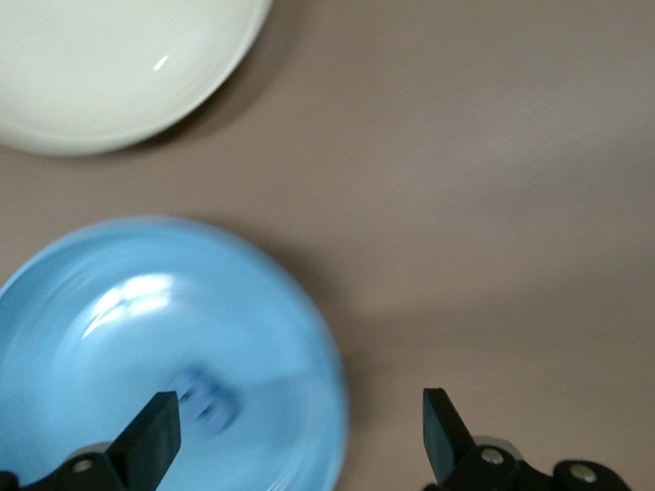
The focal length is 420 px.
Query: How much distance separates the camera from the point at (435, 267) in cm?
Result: Looks like 21.8 centimeters.
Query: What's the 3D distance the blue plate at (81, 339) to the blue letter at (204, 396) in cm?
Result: About 7.4 centimeters.
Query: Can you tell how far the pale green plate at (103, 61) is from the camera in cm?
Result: Looks like 21.4 centimeters.
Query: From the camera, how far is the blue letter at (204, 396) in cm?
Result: Looks like 22.2 centimeters.
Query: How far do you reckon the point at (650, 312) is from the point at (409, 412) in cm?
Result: Close to 13.8 centimeters.
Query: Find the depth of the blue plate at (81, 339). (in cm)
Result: Maybe 22.3 centimeters.
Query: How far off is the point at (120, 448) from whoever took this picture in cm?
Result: It's roughly 11.4 centimeters from the lens.
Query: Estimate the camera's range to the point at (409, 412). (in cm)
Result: Around 22.6 centimeters.
